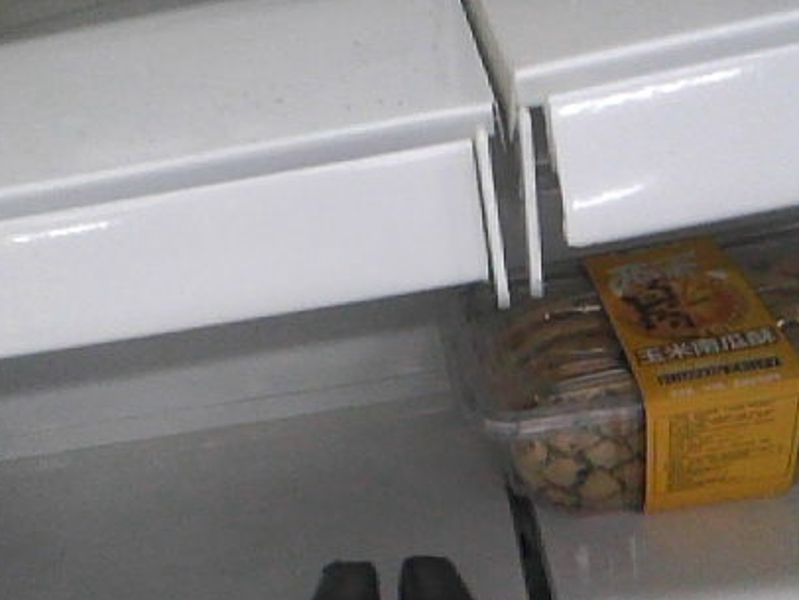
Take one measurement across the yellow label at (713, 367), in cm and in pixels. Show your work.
Real size: about 7.5 cm
Edges: (637, 386), (794, 348)
Size in the image = sqrt((794 - 637)^2 + (386 - 348)^2) = 162 px
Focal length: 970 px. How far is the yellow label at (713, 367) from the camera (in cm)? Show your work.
Depth = focal length * real size / size in the image = 970 * 7.5 / 162 = 44.9 cm
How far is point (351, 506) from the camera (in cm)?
57.3
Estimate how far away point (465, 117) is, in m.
0.197
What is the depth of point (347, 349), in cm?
62.9
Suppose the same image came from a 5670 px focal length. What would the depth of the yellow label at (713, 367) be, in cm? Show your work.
Depth = focal length * real size / size in the image = 5670 * 7.5 / 162 = 262.5 cm
